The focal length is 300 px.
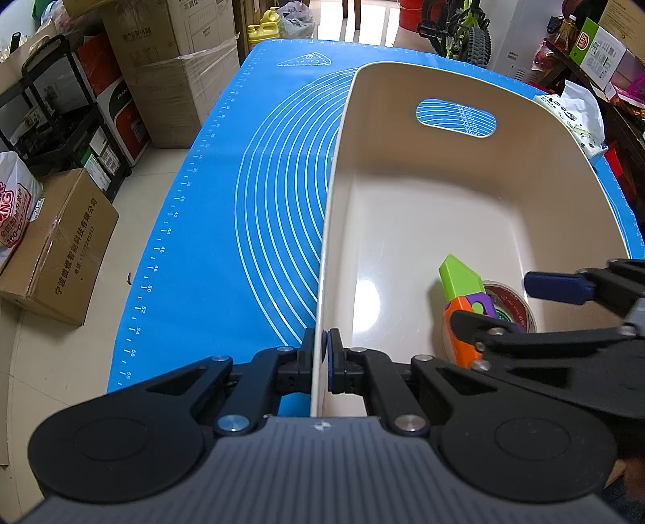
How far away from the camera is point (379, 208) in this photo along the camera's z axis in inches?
10.77

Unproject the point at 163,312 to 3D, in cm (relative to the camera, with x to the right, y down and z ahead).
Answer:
(-13.5, 4.1, 22.6)

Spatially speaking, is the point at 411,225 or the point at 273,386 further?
the point at 411,225

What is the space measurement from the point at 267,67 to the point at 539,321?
498 mm

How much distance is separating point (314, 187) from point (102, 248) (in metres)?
0.806

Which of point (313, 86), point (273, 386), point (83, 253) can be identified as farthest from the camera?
point (83, 253)

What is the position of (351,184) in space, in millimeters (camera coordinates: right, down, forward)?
(26, -73, 271)

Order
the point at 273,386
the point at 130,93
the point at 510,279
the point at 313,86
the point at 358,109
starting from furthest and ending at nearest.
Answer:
the point at 130,93
the point at 313,86
the point at 510,279
the point at 358,109
the point at 273,386

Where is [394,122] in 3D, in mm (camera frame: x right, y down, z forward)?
(65, -129, 249)

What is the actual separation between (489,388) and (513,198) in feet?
0.913

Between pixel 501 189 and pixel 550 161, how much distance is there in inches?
2.76

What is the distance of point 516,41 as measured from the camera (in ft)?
2.911

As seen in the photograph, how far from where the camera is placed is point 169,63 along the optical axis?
635mm

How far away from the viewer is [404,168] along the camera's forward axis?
0.286m

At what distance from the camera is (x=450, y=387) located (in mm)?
69

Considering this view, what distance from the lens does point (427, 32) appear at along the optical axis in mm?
769

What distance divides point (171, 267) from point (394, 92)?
9.78 inches

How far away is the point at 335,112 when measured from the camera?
13.60 inches

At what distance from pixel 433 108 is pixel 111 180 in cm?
99.5

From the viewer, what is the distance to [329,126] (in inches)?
13.06

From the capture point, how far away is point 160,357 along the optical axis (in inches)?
8.23

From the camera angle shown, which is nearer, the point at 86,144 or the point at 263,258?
the point at 263,258

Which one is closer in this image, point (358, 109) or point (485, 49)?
point (358, 109)
